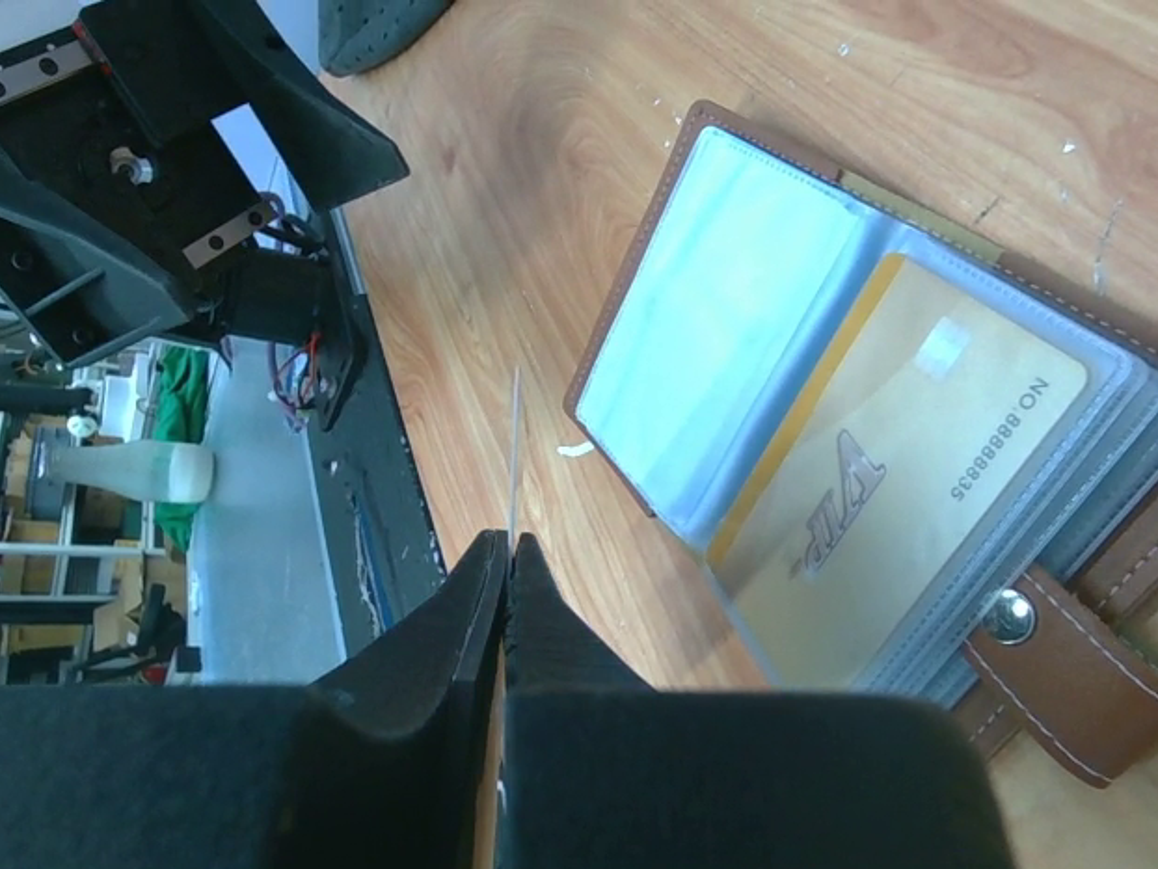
Question: How long is the yellow-gold card at its longest point? No need to be exact.
Answer: about 3 inches

Question: camera to the card holder distance pls
No need to be exact.
Answer: about 5 inches

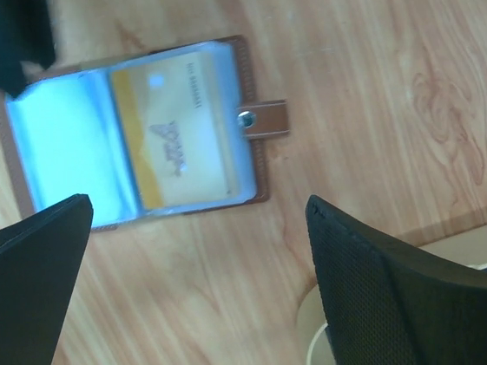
Question: How long is the yellow-gold credit card at (167, 101) at its longest point? No need to be exact.
Answer: about 3 inches

Question: camera to the card holder distance pls
No need to be exact.
Answer: about 9 inches

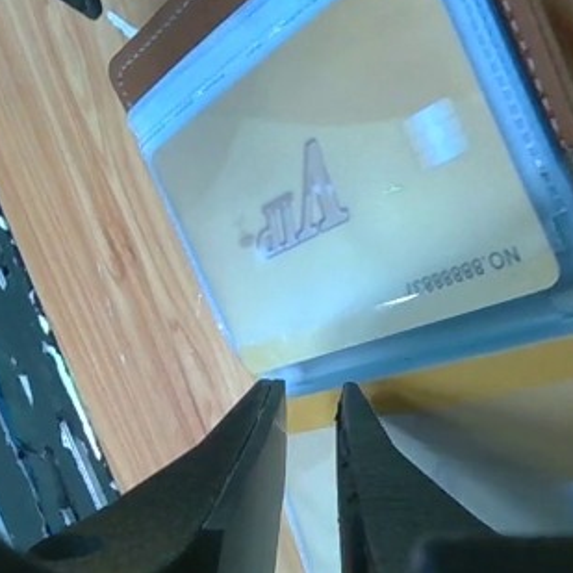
Question: camera to the yellow-gold card at (342, 186) distance pls
No need to be exact.
Answer: about 5 inches

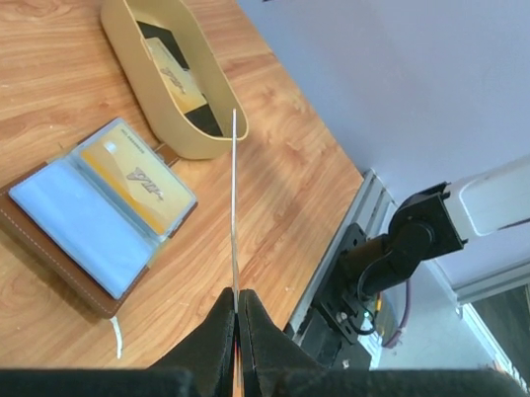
Question: camera to the yellow-gold card at (113, 153) distance pls
No need to be exact.
Answer: about 13 inches

